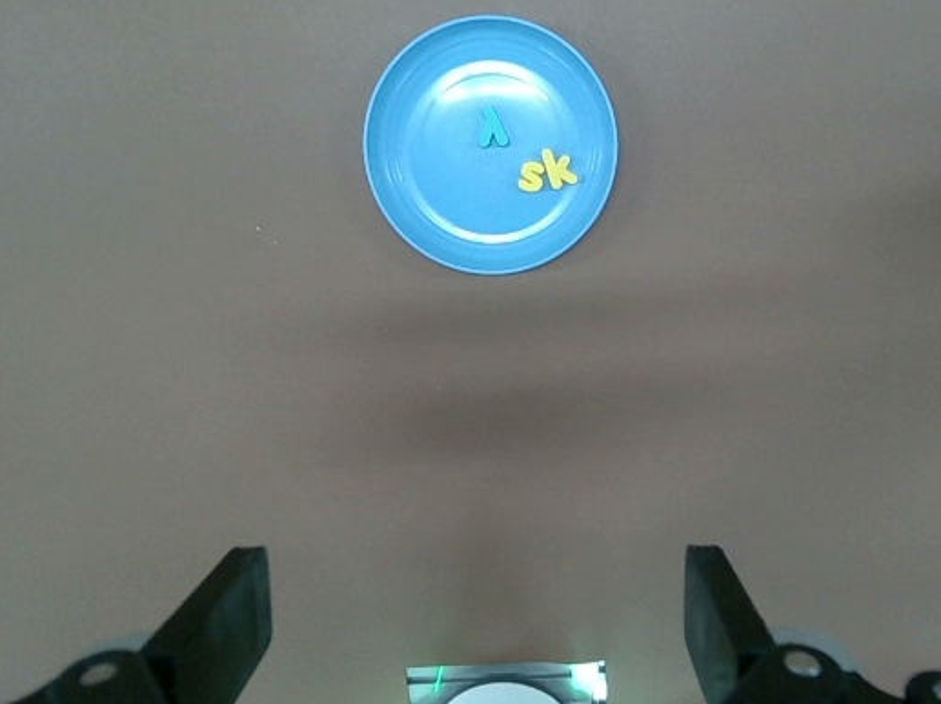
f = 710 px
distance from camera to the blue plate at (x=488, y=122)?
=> 55.7 cm or so.
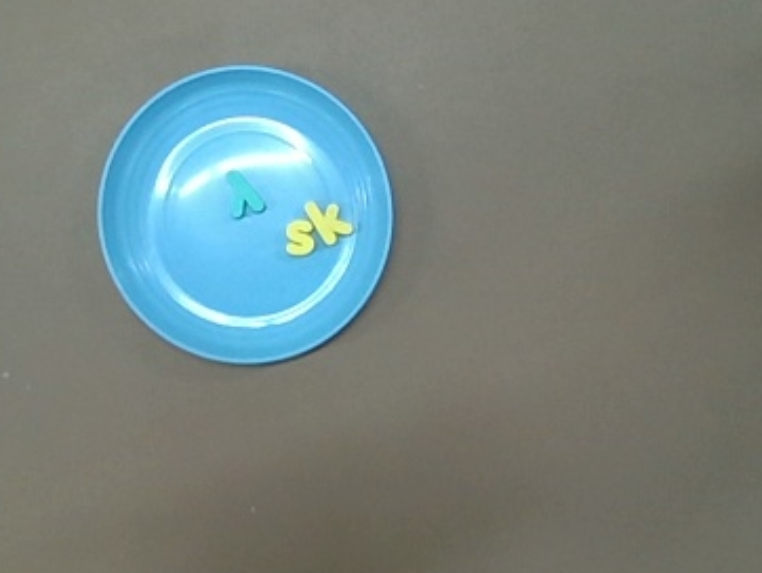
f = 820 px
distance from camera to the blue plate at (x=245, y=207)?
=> 56.0 cm or so.
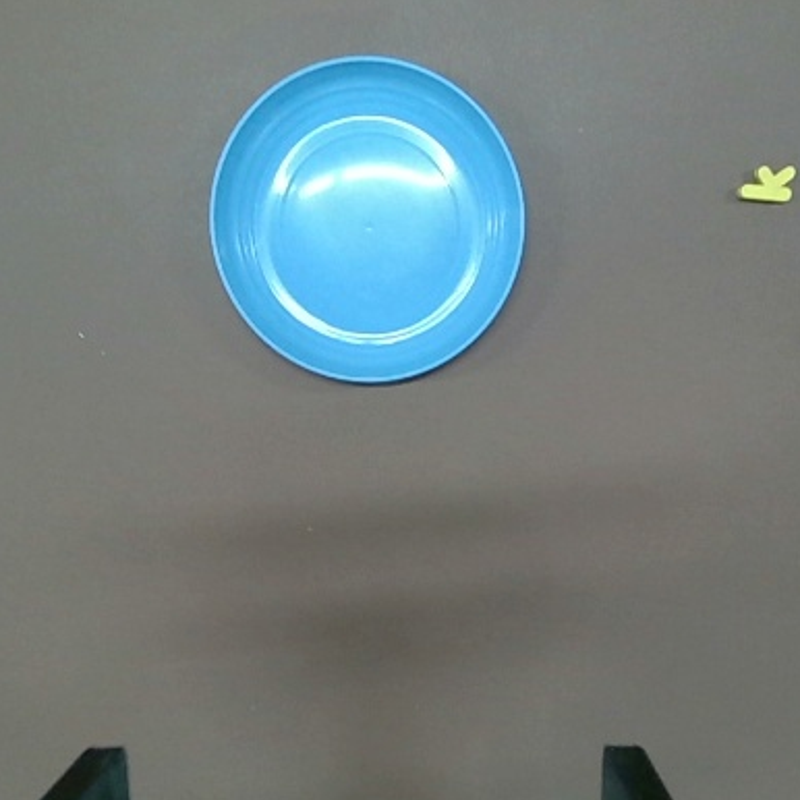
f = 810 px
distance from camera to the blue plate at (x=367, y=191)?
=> 51.3 cm or so.
